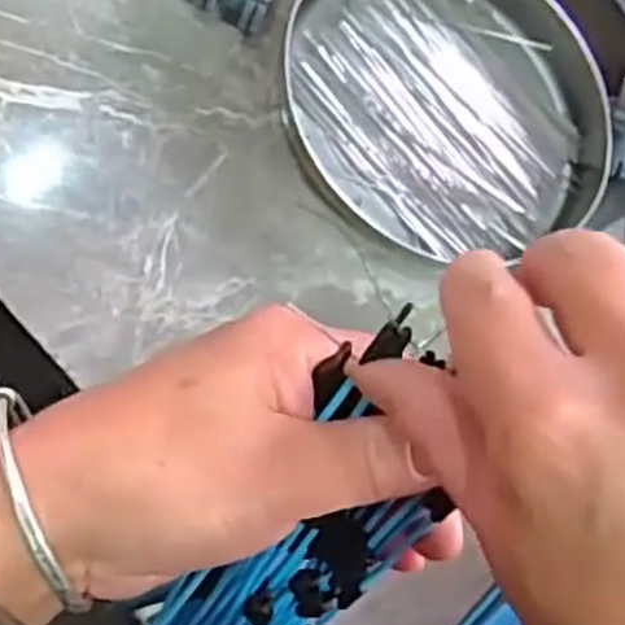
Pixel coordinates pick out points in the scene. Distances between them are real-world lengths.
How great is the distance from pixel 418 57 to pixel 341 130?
0.043 m

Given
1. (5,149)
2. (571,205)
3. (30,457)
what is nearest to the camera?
(30,457)

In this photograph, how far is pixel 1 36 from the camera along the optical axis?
371 mm

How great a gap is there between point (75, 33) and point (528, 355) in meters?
0.255

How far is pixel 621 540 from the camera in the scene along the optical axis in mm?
172

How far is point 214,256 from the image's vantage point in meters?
0.381

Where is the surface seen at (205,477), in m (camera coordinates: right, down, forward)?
(-0.025, 0.038, 0.224)

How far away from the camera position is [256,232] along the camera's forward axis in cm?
38.4

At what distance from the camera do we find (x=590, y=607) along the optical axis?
7.01 inches

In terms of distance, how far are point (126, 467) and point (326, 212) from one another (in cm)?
18.8

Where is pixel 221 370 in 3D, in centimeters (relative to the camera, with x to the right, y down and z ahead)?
(-2.2, 1.4, 23.5)

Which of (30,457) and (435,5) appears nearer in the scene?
(30,457)

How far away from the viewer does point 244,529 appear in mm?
230

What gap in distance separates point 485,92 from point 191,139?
121 mm

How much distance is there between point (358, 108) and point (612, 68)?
104 mm

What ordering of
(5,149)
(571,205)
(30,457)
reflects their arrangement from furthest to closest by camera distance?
1. (571,205)
2. (5,149)
3. (30,457)

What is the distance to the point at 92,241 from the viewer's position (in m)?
0.371

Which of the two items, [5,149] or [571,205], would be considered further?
[571,205]

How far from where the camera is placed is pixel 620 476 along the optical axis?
0.172 m

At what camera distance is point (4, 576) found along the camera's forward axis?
0.731 feet

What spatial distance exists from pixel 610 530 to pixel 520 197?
241mm

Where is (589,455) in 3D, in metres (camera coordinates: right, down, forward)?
(0.049, 0.025, 0.173)
